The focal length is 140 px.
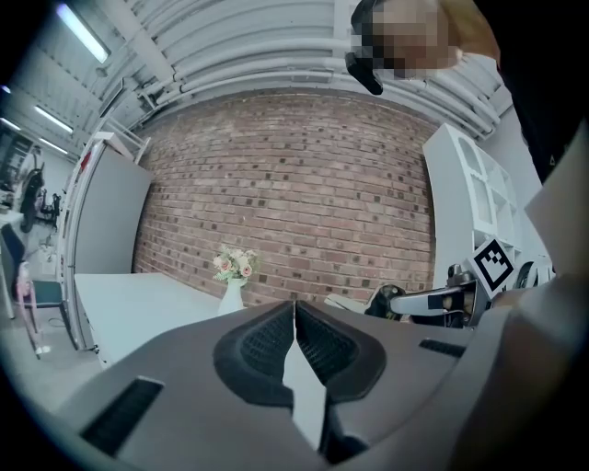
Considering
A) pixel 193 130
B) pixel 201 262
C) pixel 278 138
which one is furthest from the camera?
pixel 193 130

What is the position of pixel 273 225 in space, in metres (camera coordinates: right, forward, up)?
(-0.114, 0.771, 0.041)

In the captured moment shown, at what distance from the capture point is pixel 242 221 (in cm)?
79.3

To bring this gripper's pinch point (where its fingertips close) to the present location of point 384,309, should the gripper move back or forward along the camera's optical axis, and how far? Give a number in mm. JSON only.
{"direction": "forward", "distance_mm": 69}

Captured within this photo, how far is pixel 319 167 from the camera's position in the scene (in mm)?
805

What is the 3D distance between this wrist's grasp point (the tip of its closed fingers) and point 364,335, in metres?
0.062

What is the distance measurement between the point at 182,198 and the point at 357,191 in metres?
1.227

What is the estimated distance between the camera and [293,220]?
76.6 cm

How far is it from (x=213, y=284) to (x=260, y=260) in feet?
1.157

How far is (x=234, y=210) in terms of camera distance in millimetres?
810

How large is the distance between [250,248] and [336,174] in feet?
2.209

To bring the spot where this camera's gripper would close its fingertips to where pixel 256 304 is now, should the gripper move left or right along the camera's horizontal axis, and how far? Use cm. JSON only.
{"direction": "left", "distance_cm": 21.9}

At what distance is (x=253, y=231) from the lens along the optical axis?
777 millimetres

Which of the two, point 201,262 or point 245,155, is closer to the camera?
point 201,262

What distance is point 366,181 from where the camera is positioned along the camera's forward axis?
765 mm

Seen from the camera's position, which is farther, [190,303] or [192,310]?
[190,303]

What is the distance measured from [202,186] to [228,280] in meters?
0.766

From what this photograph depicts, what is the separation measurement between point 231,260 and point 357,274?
0.618m

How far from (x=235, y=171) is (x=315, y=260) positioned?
77.5 centimetres

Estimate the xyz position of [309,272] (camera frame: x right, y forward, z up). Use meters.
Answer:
(0.082, 0.714, -0.210)

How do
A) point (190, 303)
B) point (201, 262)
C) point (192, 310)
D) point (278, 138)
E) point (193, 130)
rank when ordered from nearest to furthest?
point (192, 310), point (190, 303), point (201, 262), point (278, 138), point (193, 130)

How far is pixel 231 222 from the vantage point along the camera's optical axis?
2.622 feet

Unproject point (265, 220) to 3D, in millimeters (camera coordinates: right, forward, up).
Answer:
(-164, 781, 74)

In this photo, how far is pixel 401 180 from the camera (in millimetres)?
746

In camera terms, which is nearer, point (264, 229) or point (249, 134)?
point (264, 229)

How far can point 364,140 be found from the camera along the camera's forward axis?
2.677ft

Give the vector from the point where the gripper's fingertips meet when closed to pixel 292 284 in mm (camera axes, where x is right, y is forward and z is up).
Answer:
(-19, 602, -221)
